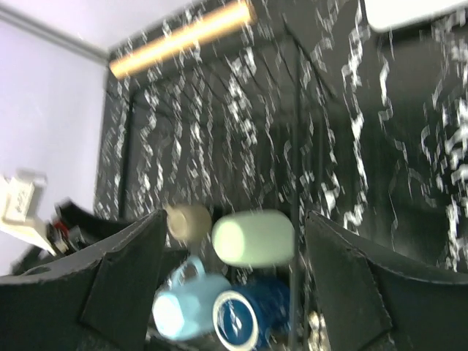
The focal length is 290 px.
In this gripper-camera shot, is the dish rack located at (x=265, y=84) positioned within 57 centimetres of the fingertips, measured point to point? Return a boolean.
True

If the light blue mug located at (x=183, y=307) had to go to where the dish rack located at (x=265, y=84) is, what would the move be in the camera's left/right, up/down and forward/back directions? (Unit: centimeters)
12.5 centimetres right / 34.3 centimetres up / 12.0 centimetres forward

With the beige handled mug located at (x=189, y=221) as the reference, is the dish rack located at (x=265, y=84) down or up on screen?
Up

Given the beige handled mug located at (x=189, y=221), is the dish rack located at (x=265, y=84) left or right of it in the image?
Right

Will the fingertips go beyond the beige handled mug located at (x=189, y=221) if the gripper is pushed forward 20 centimetres? Return a boolean.
True

